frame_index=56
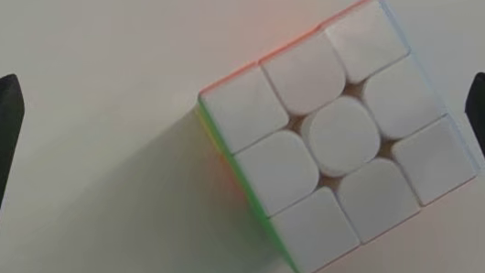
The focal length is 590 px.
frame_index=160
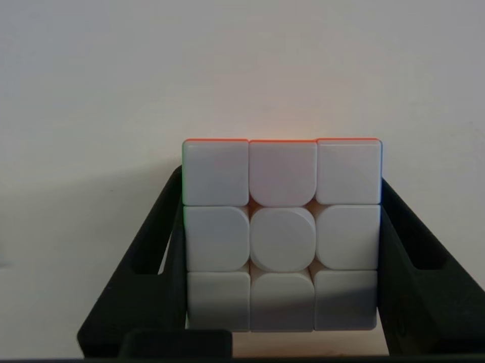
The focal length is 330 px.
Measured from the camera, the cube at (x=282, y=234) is 4.0 inches away.
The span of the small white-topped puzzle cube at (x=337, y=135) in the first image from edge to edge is 2.2 inches.
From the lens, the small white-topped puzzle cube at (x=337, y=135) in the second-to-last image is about 6.1 inches away.
